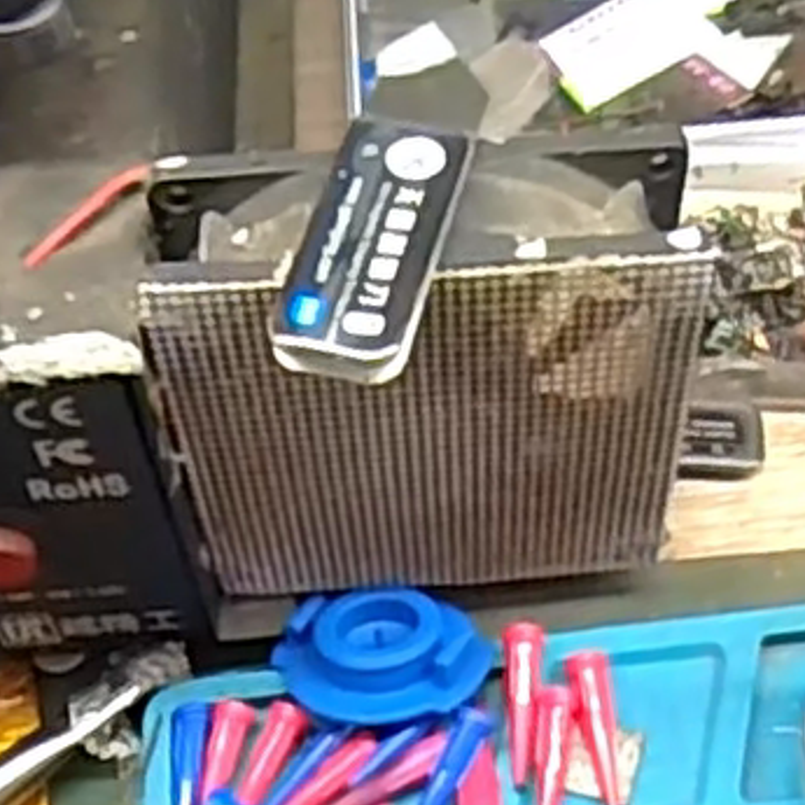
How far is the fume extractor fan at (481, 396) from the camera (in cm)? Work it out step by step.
Edges: (137, 326), (706, 326)
Physical span: about 9.3 cm
Span in the image = 706 - 137 = 569 px
Focal length: about 1440 px
Depth = focal length * physical span / span in the image = 1440 * 9.3 / 569 = 23.5 cm
